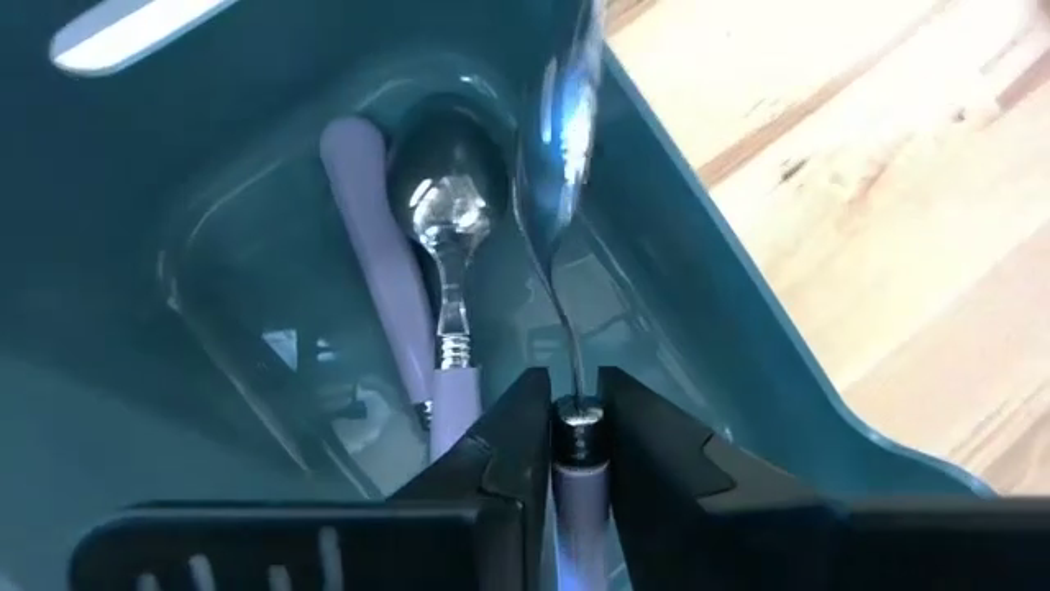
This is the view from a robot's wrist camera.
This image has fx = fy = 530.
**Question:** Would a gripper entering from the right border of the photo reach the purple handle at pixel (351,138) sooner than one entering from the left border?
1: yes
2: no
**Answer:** 2

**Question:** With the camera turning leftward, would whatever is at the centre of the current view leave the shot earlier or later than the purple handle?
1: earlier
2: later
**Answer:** 1

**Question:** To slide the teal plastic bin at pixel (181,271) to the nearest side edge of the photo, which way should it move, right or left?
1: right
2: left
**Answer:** 2

